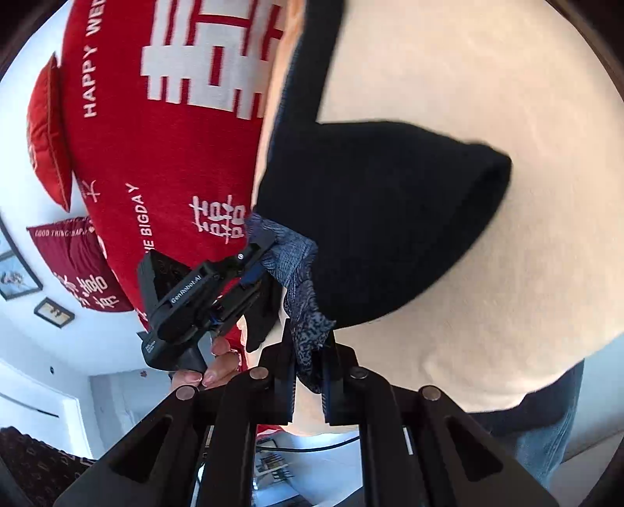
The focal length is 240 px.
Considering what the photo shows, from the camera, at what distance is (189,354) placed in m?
0.191

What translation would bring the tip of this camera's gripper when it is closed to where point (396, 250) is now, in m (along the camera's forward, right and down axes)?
(0.018, 0.057, -0.047)

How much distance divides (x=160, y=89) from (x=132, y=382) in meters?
3.175

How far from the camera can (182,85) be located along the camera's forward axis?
29.6 centimetres

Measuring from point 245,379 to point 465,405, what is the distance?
184 millimetres

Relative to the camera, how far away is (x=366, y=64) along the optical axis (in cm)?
14.2

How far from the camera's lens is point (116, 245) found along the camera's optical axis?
1.916 ft

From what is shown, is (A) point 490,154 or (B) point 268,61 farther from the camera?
(B) point 268,61

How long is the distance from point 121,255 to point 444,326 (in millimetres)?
853

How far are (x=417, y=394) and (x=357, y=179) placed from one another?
0.498ft

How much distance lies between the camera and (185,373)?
0.185 meters

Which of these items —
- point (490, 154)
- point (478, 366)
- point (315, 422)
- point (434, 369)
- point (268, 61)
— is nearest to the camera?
point (490, 154)

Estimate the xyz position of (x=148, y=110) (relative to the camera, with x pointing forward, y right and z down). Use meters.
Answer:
(0.321, -0.309, -0.305)

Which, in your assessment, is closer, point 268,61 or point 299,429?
point 268,61

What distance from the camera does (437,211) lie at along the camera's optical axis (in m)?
0.118

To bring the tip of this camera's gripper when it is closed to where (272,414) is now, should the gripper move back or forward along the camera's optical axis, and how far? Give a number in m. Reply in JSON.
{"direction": "back", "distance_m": 0.062}

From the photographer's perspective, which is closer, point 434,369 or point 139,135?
point 434,369

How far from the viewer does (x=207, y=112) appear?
348mm

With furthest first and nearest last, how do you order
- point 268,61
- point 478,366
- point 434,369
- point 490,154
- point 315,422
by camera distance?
point 315,422 > point 268,61 > point 434,369 > point 478,366 > point 490,154

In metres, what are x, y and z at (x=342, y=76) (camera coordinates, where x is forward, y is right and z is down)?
(0.172, 0.034, -0.178)

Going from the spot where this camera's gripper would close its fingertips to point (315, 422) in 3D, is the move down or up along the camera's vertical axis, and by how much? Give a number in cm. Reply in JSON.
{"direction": "down", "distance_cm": 31.9}

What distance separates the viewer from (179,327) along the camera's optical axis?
0.172 m

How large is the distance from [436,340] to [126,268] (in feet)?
2.919

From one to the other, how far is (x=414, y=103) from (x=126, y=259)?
853 mm

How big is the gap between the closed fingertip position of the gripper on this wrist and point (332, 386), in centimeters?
5.2

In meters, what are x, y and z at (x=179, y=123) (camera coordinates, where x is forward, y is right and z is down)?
(0.354, -0.242, -0.273)

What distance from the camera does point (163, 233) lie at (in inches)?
23.10
